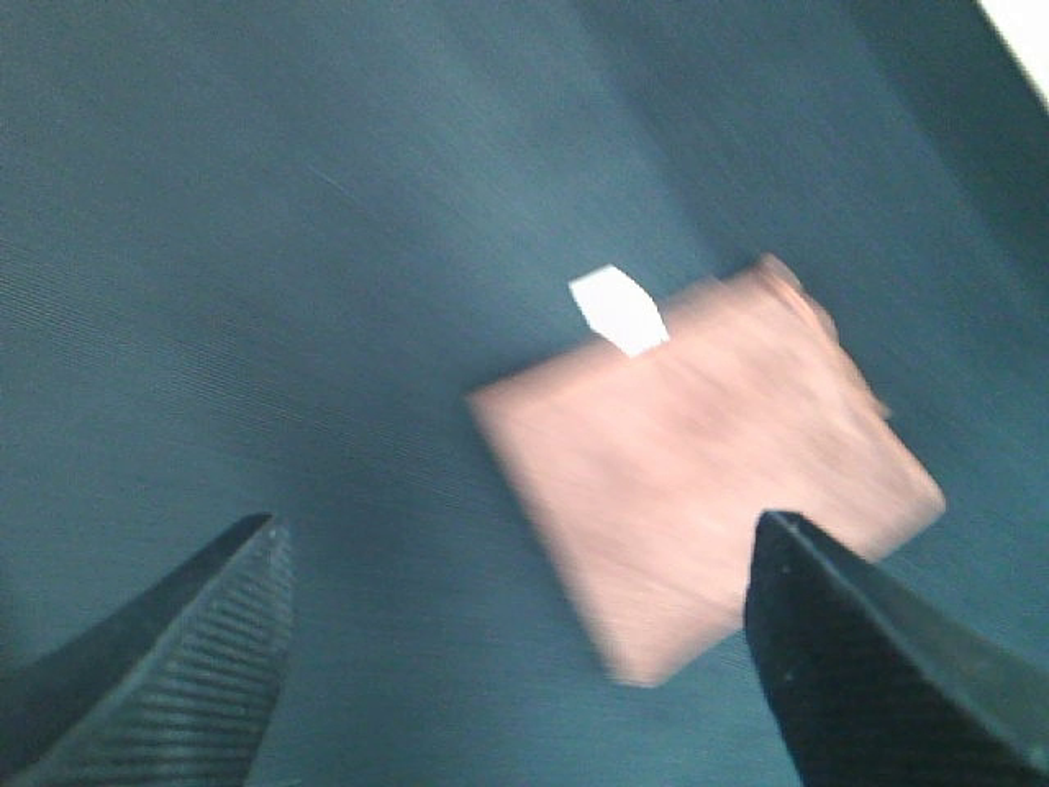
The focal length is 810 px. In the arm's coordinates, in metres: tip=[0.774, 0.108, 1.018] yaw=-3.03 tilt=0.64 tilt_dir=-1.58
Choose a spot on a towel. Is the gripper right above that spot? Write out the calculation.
Towel: pixel (705, 466)
Going straight down, the gripper lands at: (454, 577)
Offset right in the picture ≈ 0.131 m
Offset up in the picture ≈ 0.058 m
Picture right, in the arm's axes = (cos(yaw), sin(yaw)) = (cos(-3.03), sin(-3.03)) = (-0.994, -0.111)
Picture up, in the arm's axes = (-sin(yaw), cos(yaw)) = (0.111, -0.994)
Move = offset right * picture right + offset up * picture up = 0.131 * (-0.994, -0.111) + 0.058 * (0.111, -0.994) = (-0.124, -0.072) m
Target = tip + move = (0.774, 0.108) + (-0.124, -0.072) = (0.650, 0.036) m
Length of the move = sqrt((-0.124)^2 + (-0.072)^2) = 0.143 m
Lined up (within 0.02 m)? 0.143 >= 0.02, so no
